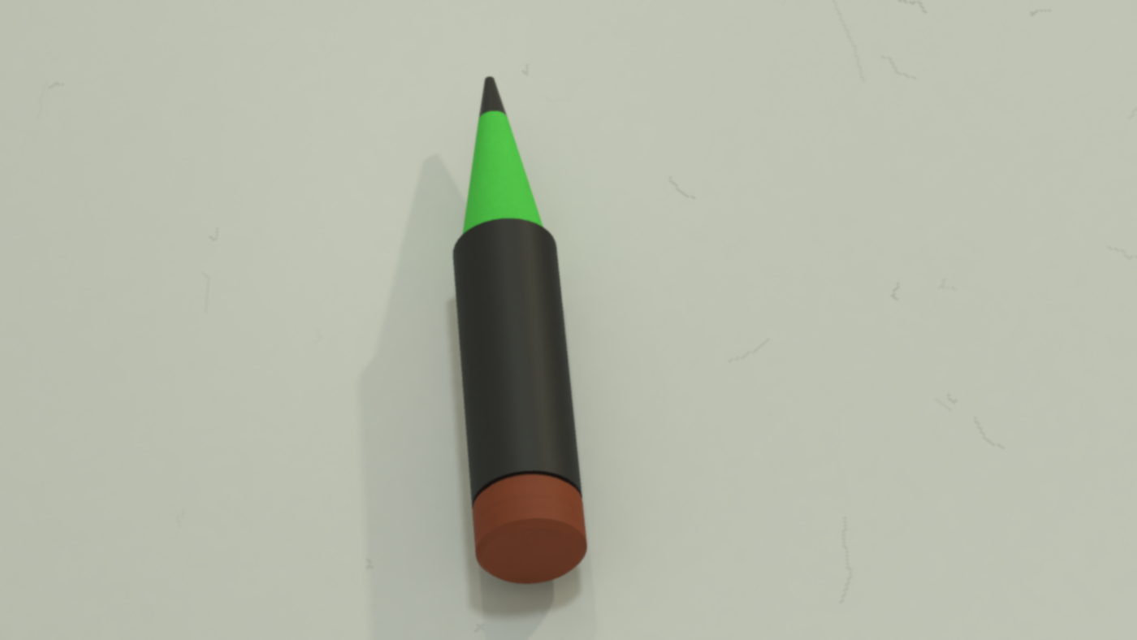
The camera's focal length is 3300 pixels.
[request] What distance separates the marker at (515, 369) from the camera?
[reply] around 527 mm
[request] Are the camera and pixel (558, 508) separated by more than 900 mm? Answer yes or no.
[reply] no
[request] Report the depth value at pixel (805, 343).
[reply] around 550 mm
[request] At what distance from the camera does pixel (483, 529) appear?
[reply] around 512 mm
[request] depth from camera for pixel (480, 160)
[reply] around 561 mm
